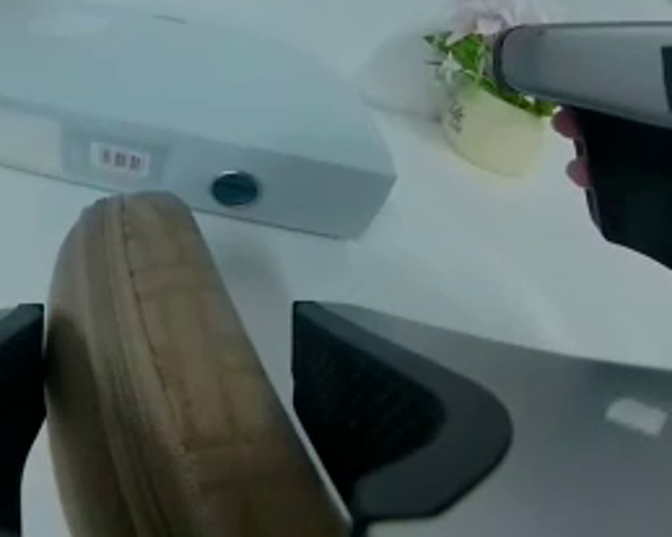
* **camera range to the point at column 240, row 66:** 26.8 centimetres.
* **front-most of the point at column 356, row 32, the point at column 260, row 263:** The point at column 260, row 263.
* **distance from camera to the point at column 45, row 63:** 16.4 centimetres.
